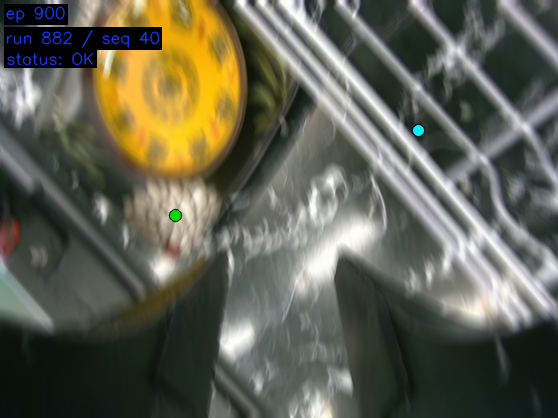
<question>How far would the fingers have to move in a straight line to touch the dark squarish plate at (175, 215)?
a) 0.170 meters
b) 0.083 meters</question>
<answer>a)</answer>
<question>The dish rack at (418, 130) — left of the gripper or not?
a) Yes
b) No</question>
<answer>b)</answer>
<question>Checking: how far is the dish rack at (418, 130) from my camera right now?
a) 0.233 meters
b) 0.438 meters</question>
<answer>a)</answer>
